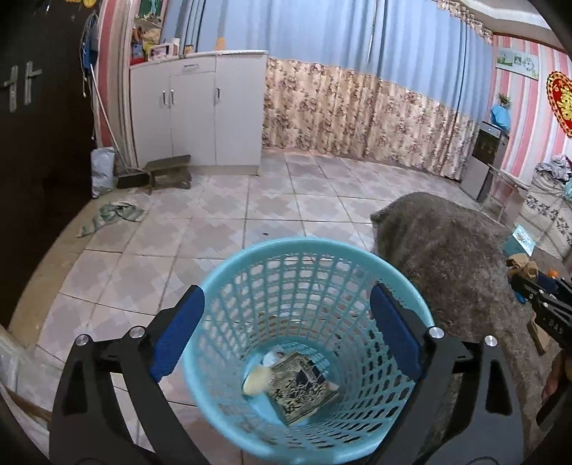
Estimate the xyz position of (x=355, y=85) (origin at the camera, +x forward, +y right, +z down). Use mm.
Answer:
(1734, 677, -1379)

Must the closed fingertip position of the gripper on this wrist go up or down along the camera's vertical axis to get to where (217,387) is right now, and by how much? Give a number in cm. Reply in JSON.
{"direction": "down", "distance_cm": 11.8}

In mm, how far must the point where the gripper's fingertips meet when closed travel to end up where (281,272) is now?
154

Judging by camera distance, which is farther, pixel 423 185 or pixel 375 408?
pixel 423 185

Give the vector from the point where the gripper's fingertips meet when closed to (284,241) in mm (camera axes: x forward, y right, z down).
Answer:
(131, -1, -19)

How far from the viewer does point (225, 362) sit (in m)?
0.23

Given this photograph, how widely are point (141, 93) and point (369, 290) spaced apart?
171.6 cm

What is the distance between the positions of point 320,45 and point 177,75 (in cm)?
128.6

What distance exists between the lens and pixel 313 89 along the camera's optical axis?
69.69 inches

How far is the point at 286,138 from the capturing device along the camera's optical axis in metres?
2.06

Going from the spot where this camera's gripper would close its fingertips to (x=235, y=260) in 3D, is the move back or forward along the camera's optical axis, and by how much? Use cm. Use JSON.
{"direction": "forward", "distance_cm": 10.0}

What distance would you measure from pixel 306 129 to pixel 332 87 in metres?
0.51

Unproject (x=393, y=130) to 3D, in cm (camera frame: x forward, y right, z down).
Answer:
(204.2, 118.1, -107.0)

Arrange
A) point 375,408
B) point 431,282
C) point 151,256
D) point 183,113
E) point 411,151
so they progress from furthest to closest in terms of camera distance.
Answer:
point 411,151, point 183,113, point 151,256, point 431,282, point 375,408

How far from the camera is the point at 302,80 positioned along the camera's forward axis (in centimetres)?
170.7

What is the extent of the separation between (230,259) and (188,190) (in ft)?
4.27

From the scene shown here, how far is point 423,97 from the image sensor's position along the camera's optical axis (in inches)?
69.73

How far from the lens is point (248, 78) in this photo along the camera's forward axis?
1175mm

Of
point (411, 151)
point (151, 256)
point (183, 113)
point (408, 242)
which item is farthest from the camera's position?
point (411, 151)

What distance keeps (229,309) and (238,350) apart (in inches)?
4.07

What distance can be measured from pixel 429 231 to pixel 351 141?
2046mm

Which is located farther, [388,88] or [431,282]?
[388,88]

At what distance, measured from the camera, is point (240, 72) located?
3.732 feet

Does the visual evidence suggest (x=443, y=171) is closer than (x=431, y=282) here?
No

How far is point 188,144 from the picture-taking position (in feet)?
4.55

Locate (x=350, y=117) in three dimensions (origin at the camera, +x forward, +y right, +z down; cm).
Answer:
(194.3, 65.2, -110.0)

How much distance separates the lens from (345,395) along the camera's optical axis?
0.882ft
